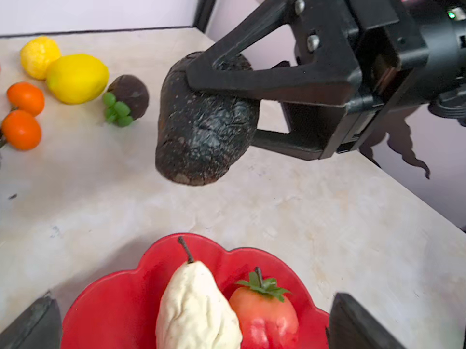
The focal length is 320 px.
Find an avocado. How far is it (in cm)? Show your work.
Location: (206, 125)
Edges: (160, 96), (236, 159)
Size in the image = sqrt((236 - 160)^2 + (159 - 96)^2) = 99 px
Physical size ≈ 5.3 cm
Distance from the camera = focal length * physical size / size in the image = 320 * 5.3 / 99 = 17.1 cm
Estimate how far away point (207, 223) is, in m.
0.382
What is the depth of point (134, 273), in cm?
25.6
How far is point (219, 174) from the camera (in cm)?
17.3
